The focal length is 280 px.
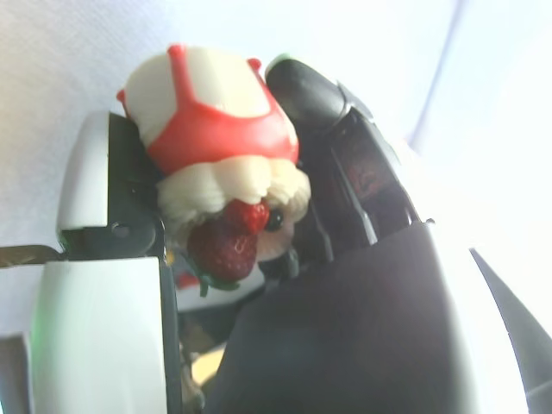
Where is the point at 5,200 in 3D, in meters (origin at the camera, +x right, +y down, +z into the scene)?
(-0.185, -0.013, 0.177)

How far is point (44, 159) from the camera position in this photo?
0.551 ft

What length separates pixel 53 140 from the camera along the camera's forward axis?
0.161m

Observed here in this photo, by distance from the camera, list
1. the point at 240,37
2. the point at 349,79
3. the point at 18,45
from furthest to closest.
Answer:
1. the point at 349,79
2. the point at 240,37
3. the point at 18,45

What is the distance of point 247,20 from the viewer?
0.548 feet

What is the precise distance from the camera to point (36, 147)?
0.521 feet

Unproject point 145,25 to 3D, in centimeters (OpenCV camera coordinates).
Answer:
(-7.5, -9.7, 14.0)

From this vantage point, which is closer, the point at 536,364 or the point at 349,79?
the point at 349,79

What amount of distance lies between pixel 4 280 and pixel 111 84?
0.222 m

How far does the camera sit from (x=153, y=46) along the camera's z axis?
15.0 centimetres

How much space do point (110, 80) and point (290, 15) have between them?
0.114 m

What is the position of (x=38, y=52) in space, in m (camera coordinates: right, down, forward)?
(-0.116, -0.076, 0.124)

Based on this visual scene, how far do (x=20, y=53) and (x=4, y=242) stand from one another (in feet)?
0.517

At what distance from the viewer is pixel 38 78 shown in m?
0.132

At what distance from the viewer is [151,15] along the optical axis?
138 millimetres

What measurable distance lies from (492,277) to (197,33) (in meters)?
0.597

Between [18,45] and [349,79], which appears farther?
[349,79]

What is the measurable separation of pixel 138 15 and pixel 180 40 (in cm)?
2.5

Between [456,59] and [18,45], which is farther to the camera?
[456,59]

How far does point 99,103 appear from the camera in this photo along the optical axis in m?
0.157

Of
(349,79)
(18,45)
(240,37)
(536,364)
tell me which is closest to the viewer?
(18,45)

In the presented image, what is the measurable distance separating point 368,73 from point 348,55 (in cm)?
4.2

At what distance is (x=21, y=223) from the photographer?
0.657 ft
